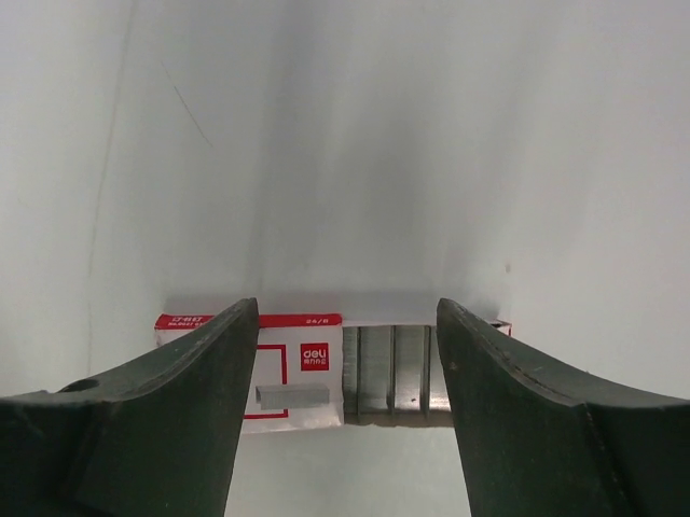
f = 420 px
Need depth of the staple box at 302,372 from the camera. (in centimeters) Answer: 15.8 centimeters from the camera.
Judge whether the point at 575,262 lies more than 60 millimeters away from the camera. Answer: Yes
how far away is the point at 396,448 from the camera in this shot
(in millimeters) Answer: The camera is 163 millimeters from the point at 396,448.
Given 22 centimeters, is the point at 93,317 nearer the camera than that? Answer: Yes
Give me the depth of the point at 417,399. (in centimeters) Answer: Depth: 16.1 centimeters.
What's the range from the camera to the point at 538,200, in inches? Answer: That's 6.1 inches.
